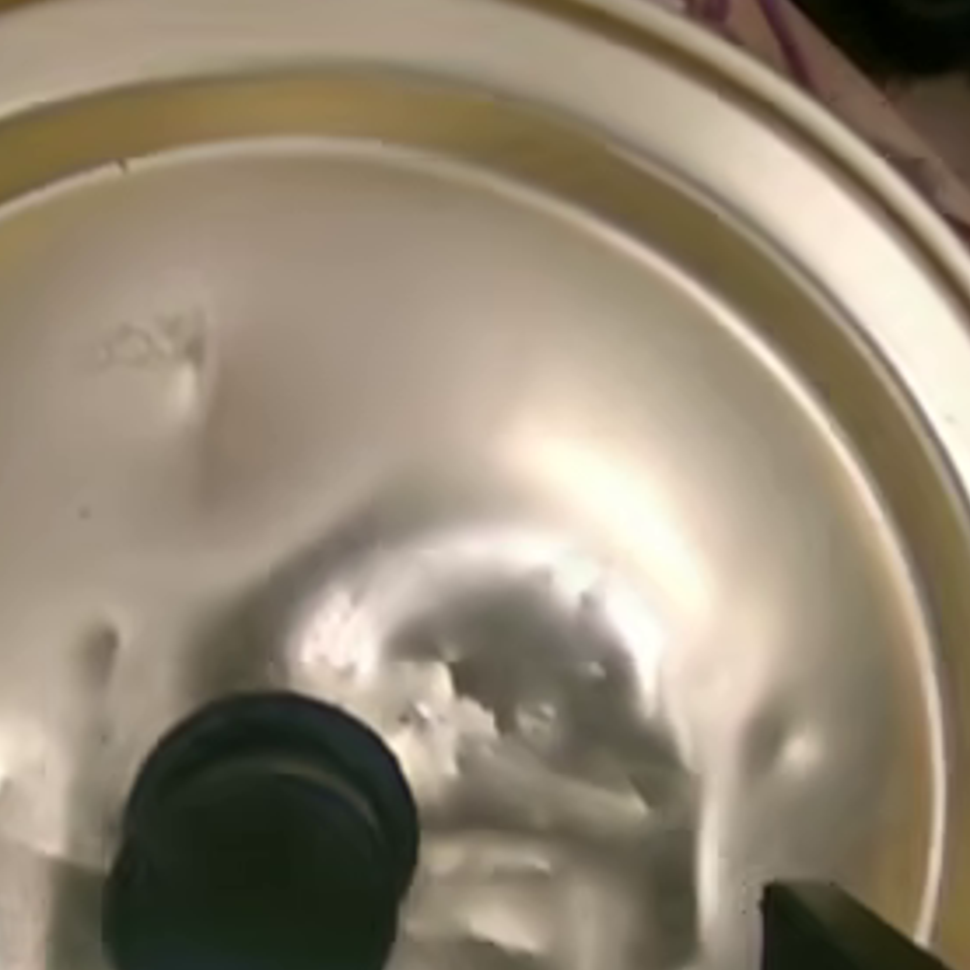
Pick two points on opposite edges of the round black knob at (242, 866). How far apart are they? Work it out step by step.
Actual size ≈ 2.2 cm
Edge pixels: (125, 836), (396, 907)
Apparent size = √((396 - 125)² + (907 - 836)²) = 280 px
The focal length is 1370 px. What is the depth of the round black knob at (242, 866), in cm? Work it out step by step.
Depth = focal length × actual size / apparent size = 1370 × 2.2 / 280 = 10.8 cm
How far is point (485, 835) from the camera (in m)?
0.13
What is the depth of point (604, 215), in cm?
13.4
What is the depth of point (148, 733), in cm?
13.1
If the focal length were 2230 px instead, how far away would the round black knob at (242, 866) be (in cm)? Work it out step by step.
Depth = focal length × actual size / apparent size = 2230 × 2.2 / 280 = 17.5 cm
